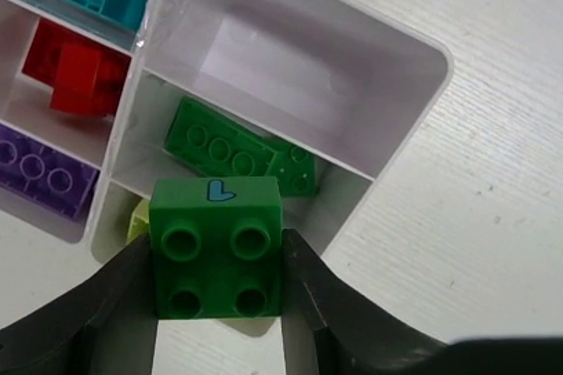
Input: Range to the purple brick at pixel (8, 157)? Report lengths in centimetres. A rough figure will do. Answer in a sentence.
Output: In camera coordinates, the purple brick at pixel (8, 157) has a depth of 28 centimetres.
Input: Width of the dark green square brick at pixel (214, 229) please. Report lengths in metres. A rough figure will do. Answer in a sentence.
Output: From the image, the width of the dark green square brick at pixel (214, 229) is estimated at 0.03 metres.
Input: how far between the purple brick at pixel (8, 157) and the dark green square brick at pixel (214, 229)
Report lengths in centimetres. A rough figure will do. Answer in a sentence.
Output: distance from the purple brick at pixel (8, 157) to the dark green square brick at pixel (214, 229) is roughly 19 centimetres
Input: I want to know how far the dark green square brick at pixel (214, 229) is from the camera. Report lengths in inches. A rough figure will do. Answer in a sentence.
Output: From the lens, the dark green square brick at pixel (214, 229) is about 5 inches away.
